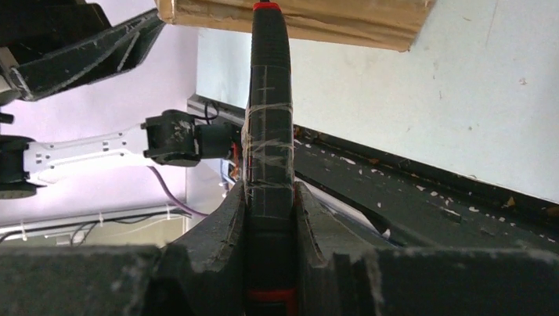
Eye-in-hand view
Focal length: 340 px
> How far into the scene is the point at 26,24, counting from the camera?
about 0.227 m
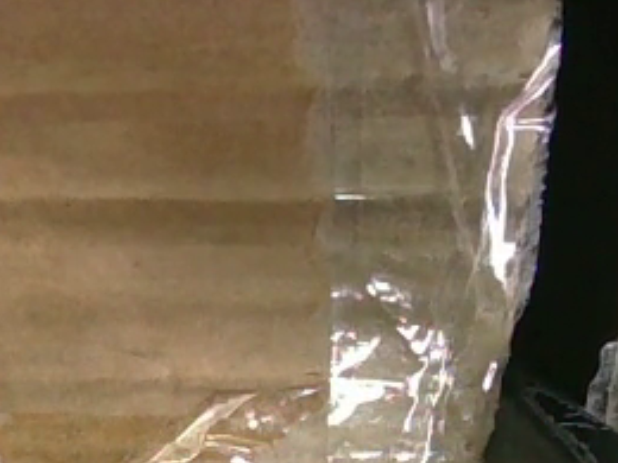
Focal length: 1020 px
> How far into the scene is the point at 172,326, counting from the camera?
about 0.102 m
